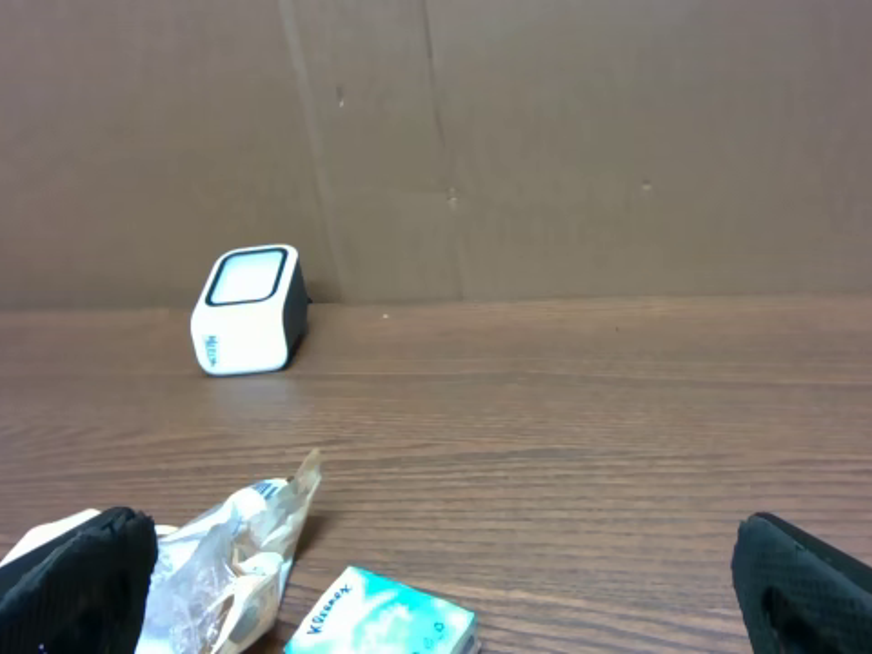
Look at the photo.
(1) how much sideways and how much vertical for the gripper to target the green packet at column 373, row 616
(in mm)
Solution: 37 left, then 159 down
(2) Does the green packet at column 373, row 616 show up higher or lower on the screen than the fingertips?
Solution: lower
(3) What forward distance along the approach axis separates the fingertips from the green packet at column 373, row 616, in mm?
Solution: 114
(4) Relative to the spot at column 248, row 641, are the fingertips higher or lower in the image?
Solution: higher
